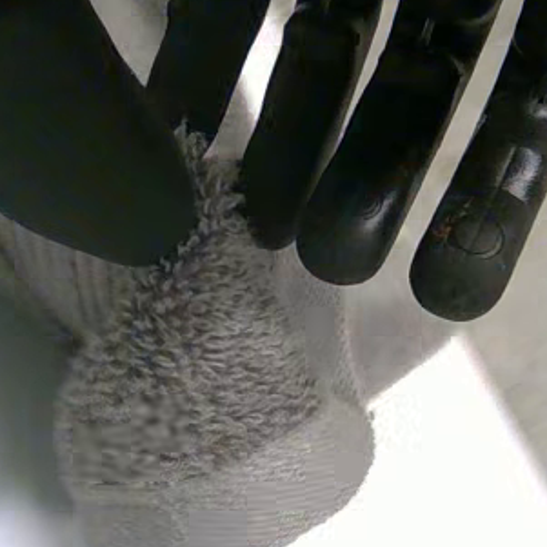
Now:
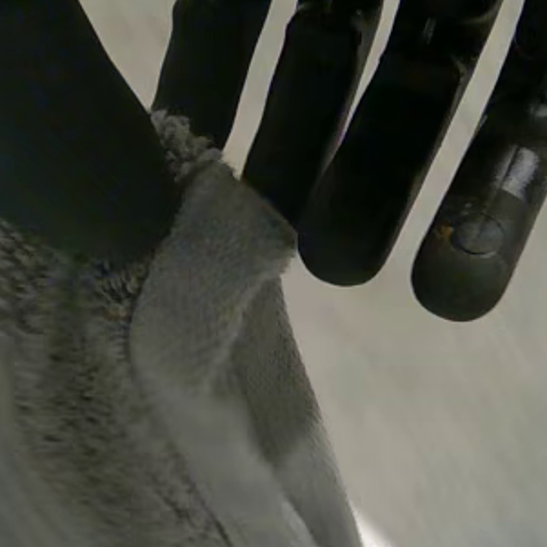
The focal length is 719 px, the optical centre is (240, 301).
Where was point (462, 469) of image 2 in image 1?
out of view
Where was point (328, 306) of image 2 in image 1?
out of view
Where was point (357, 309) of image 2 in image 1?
out of view
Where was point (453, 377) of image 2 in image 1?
out of view
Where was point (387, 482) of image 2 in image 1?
out of view
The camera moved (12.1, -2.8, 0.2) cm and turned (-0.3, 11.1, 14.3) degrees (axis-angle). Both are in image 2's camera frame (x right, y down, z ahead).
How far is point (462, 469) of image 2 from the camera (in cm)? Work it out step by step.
In image 1: out of view, so can't triangulate
Depth ≈ 63.4 cm
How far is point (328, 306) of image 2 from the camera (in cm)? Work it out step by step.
In image 1: out of view, so can't triangulate
Depth ≈ 62.4 cm
